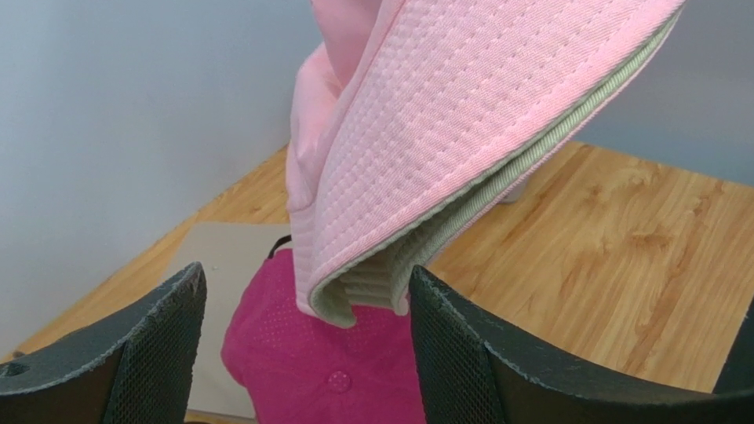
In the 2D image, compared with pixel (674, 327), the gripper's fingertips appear higher.
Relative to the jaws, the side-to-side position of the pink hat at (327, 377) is 1.3 centimetres right.
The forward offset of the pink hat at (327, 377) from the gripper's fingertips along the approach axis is 5.5 centimetres.
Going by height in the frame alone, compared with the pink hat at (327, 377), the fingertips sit higher.
